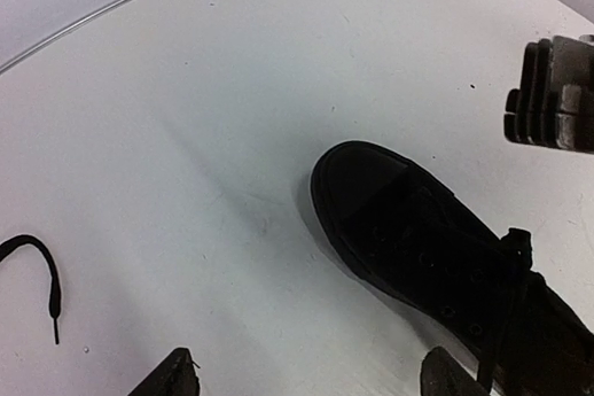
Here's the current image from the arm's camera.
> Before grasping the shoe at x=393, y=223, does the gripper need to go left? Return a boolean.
false
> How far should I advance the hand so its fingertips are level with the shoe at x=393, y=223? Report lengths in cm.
13.3 cm
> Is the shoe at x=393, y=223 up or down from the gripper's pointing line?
down
